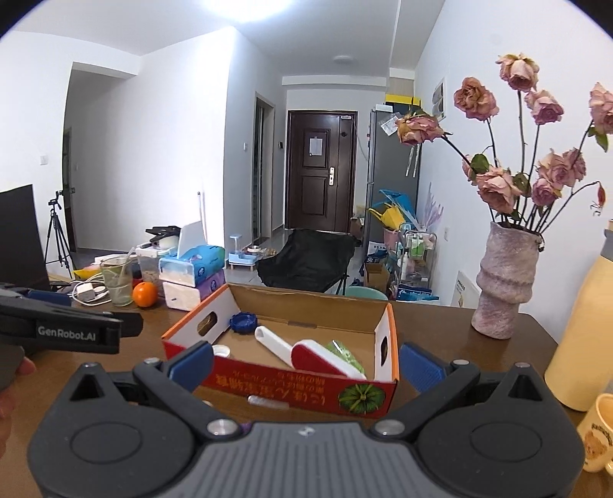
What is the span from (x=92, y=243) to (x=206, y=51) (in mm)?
3090

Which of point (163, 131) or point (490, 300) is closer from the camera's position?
point (490, 300)

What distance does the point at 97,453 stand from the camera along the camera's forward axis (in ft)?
0.122

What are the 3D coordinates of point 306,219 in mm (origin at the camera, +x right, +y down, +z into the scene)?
(-14, -999, 4923)

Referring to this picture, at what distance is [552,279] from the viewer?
1.942 feet

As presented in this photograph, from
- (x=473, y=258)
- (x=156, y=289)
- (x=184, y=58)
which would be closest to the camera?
(x=156, y=289)

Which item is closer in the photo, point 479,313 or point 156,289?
point 479,313

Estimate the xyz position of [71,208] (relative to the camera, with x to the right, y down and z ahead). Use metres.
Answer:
(-3.718, -1.084, 3.247)

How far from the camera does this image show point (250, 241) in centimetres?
369.2

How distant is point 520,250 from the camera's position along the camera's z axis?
437 millimetres

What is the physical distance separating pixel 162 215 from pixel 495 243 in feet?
10.788

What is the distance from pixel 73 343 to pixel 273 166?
14.313 feet

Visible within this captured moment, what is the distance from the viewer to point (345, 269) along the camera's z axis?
5.607 feet

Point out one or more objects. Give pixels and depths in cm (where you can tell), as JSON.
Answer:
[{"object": "mug", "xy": [602, 437]}, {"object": "green bottle", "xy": [345, 354]}, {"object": "yellow bottle", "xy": [582, 333]}, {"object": "white cap", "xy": [221, 351]}, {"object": "red cardboard box", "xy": [276, 387], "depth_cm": 35.1}, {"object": "blue cap", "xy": [242, 323], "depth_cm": 53.2}]

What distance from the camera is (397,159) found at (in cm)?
276.1

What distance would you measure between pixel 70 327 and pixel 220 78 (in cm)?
311.6

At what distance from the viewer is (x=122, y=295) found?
0.593 m

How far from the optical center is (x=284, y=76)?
12.618ft
